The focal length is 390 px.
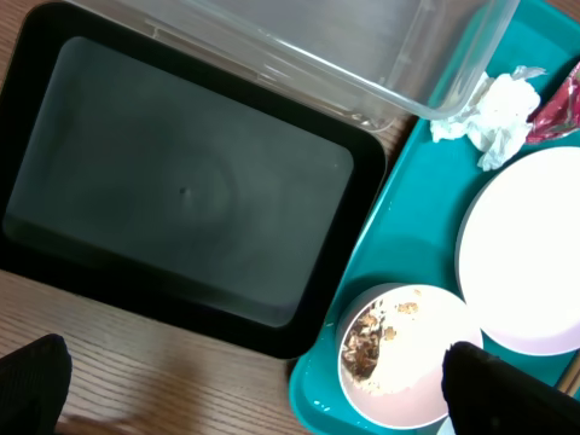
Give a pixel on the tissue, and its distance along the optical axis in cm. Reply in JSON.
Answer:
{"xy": [497, 109], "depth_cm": 32.5}

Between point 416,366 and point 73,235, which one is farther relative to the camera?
point 416,366

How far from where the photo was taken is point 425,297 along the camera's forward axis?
0.336 meters

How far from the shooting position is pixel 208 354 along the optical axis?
1.089 feet

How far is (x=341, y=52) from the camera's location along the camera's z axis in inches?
12.79

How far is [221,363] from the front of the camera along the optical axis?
0.335m

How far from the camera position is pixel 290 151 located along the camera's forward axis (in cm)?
32.3

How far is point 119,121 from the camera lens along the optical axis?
0.295 meters

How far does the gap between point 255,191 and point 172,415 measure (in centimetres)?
20.7

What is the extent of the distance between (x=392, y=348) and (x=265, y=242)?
0.469ft

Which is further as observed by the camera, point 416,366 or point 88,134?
point 416,366

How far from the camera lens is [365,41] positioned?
32.8cm

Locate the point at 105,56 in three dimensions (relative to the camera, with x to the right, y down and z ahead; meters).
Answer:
(-0.140, -0.123, 0.287)

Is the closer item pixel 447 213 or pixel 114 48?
pixel 114 48

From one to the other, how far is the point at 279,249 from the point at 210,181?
0.080 metres

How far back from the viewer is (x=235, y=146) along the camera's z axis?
315 millimetres

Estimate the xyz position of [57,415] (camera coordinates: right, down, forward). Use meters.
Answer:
(-0.054, 0.046, 0.087)

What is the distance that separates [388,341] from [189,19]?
307 mm

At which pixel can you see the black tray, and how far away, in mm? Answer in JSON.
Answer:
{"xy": [173, 207], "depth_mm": 311}
